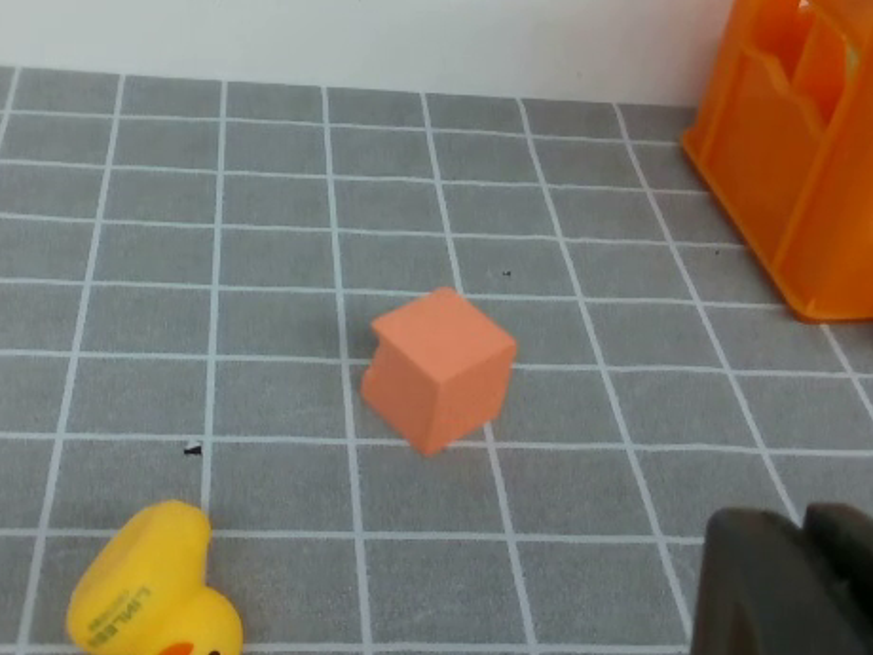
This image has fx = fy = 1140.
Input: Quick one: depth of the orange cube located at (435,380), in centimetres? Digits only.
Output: 37.2
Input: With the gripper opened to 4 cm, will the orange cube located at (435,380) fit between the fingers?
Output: No.
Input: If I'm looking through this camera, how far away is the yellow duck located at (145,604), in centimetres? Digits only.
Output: 30.2
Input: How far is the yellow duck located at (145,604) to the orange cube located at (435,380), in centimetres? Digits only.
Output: 12.1
